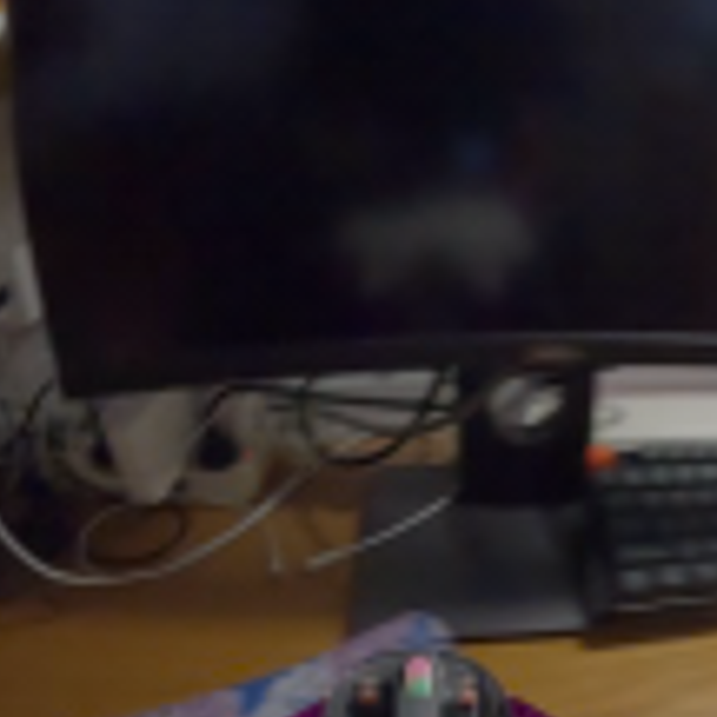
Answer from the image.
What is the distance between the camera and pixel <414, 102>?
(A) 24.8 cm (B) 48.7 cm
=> A
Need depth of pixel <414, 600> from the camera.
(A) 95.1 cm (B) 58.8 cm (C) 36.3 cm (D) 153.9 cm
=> C
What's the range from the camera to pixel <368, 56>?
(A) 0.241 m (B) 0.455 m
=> A
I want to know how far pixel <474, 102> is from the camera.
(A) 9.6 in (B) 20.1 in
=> A
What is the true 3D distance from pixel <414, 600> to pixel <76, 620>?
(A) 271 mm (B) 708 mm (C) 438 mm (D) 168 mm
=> A
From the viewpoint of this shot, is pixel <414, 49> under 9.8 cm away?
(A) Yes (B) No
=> B
